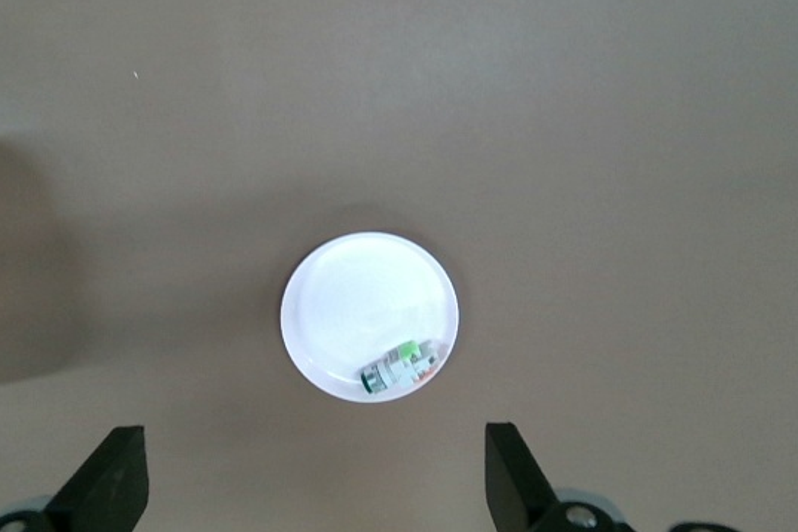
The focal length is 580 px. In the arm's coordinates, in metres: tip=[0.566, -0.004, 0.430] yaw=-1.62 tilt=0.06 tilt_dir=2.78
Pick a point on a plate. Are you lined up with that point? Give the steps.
Plate: at (369, 293)
Going straight down, the gripper lands at: (347, 210)
Error right in the picture: about 0.022 m
Error up in the picture: about -0.087 m
Picture right, in the arm's axes = (cos(yaw), sin(yaw)) = (cos(-1.62), sin(-1.62)) = (-0.049, -0.999)
Picture up, in the arm's axes = (-sin(yaw), cos(yaw)) = (0.999, -0.049)
Move = error right * picture right + error up * picture up = 0.022 * (-0.049, -0.999) + (-0.087) * (0.999, -0.049) = (-0.088, -0.018) m
Target = tip + move = (0.566, -0.004) + (-0.088, -0.018) = (0.478, -0.022) m
Length of the move = sqrt((-0.088)^2 + (-0.018)^2) = 0.090 m
Lined up (within 0.02 m)? 0.090 >= 0.02, so no
